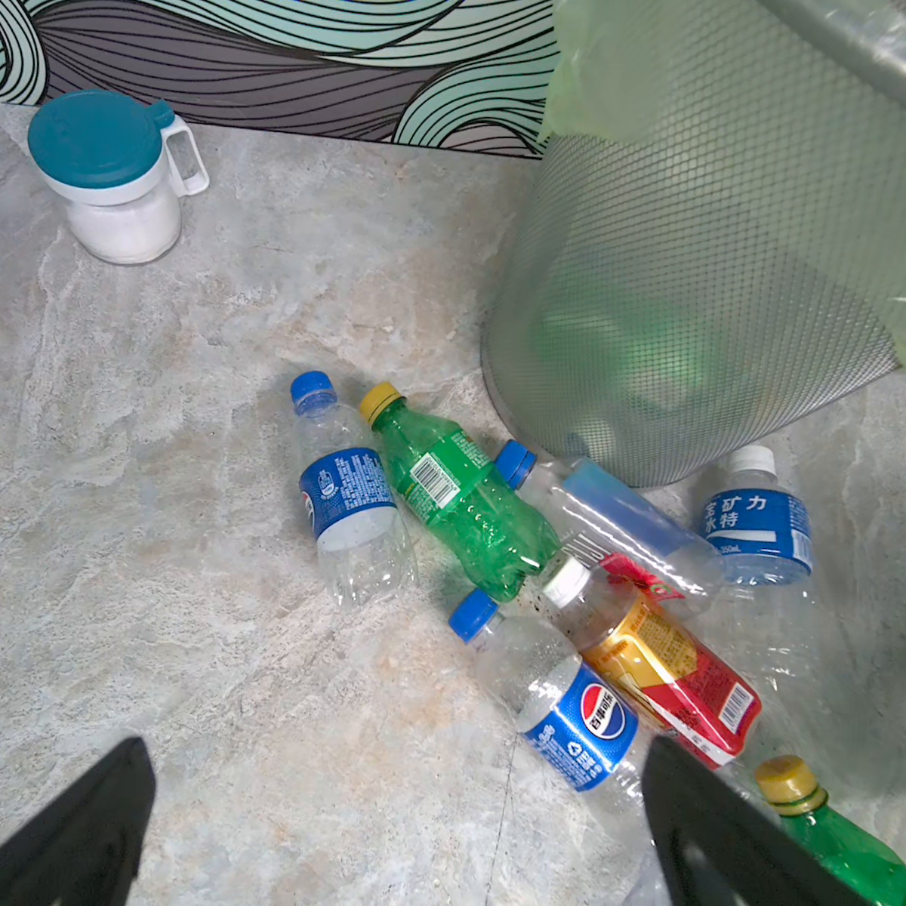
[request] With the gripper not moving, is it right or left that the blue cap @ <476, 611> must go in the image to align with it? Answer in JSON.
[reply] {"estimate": "left"}
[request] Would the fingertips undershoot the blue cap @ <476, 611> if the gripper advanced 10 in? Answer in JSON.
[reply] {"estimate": false}
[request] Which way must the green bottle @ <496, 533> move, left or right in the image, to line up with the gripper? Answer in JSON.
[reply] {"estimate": "left"}
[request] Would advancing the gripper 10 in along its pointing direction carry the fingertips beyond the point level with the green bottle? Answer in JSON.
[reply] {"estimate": true}
